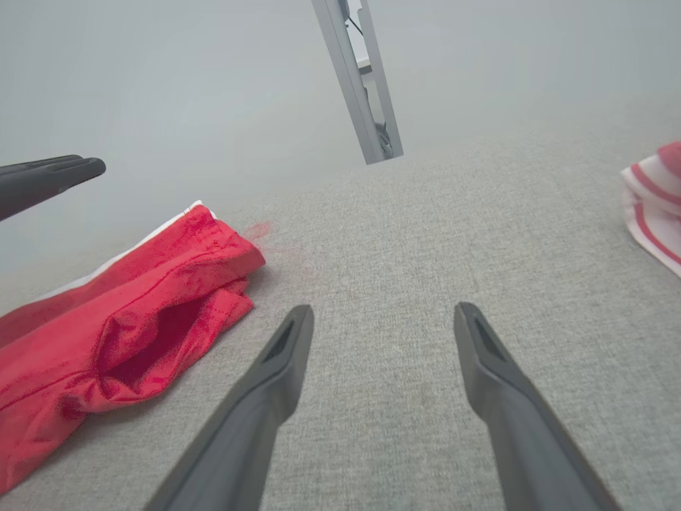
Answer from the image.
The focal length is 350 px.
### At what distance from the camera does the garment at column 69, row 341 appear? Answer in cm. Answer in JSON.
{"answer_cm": 16.3}

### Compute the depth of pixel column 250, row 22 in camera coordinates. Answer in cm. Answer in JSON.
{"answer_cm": 54.0}

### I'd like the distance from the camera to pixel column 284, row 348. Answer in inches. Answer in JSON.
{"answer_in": 3.5}

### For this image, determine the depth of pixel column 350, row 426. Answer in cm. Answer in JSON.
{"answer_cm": 12.3}

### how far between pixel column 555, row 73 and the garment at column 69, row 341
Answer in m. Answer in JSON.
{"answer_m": 0.656}

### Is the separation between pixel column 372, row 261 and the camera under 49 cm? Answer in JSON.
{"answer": true}

